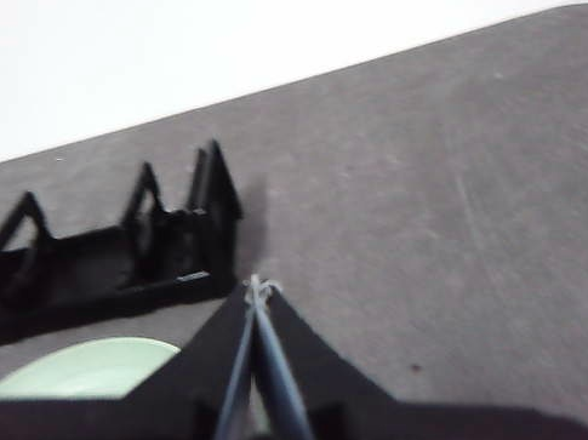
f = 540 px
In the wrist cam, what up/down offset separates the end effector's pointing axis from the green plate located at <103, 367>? Down: 17.0 cm
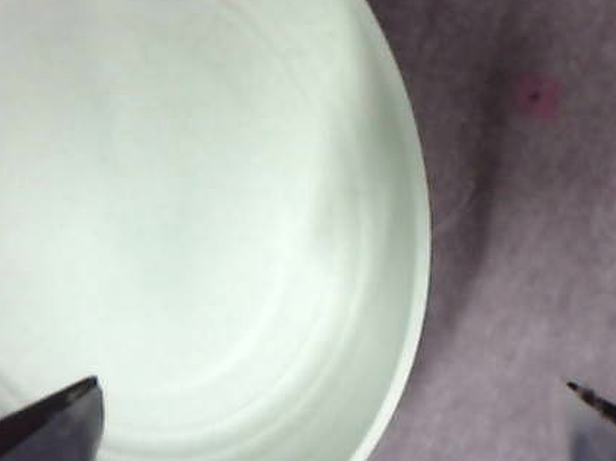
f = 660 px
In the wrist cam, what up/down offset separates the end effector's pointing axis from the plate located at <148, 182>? Up: 2.6 cm
